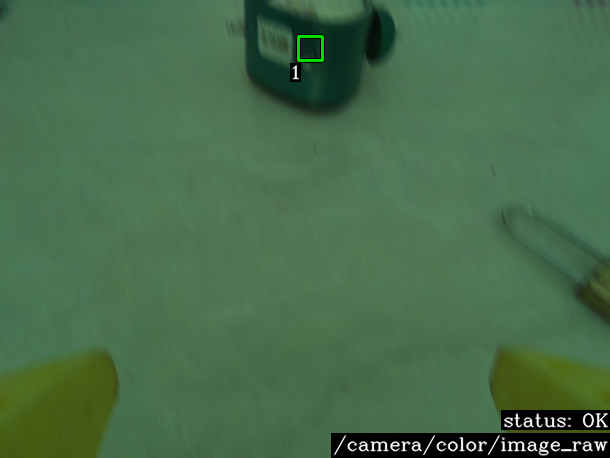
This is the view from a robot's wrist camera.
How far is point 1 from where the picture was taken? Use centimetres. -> approximately 22.1 cm
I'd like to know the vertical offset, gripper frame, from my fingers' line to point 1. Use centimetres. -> up by 7.2 cm
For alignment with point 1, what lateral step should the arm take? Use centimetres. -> right by 0.6 cm
